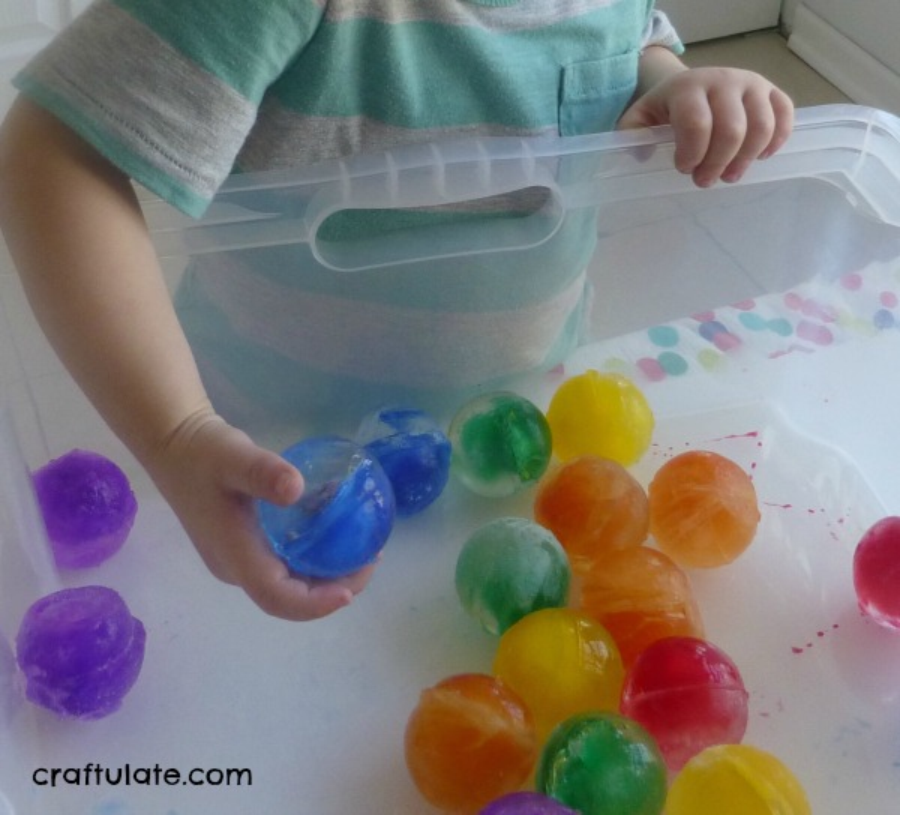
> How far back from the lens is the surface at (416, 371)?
Depth: 741 mm.
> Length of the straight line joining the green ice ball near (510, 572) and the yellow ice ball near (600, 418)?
That's roughly 105 mm.
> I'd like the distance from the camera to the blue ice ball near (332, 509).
Maybe 595 mm.
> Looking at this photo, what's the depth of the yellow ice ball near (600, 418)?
It's 715 mm away.
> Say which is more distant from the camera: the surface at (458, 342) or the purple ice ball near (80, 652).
I think the surface at (458, 342).
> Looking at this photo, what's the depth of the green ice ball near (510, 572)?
The camera is 638 mm from the green ice ball near (510, 572).
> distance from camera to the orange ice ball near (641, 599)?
Looks like 640 mm.
